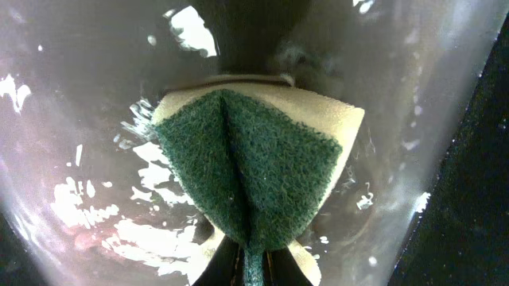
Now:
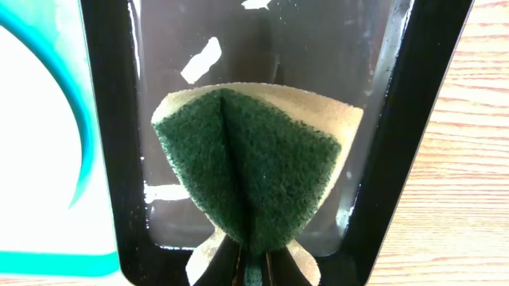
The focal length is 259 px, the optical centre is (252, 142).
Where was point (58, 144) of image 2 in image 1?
out of view
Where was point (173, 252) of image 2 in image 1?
out of view
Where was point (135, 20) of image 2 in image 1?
out of view
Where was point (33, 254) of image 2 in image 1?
out of view
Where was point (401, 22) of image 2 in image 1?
out of view
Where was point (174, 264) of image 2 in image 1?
out of view
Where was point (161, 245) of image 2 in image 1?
out of view
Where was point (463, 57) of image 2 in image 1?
out of view
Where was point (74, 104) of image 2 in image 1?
out of view
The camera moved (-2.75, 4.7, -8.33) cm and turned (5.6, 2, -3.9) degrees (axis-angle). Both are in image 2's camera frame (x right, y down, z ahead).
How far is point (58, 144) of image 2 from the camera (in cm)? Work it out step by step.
Match in image 1: out of view, so can't triangulate
Depth ~ 18.9 cm
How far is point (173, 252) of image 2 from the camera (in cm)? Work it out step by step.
Match in image 1: out of view, so can't triangulate
Depth ~ 22.9 cm
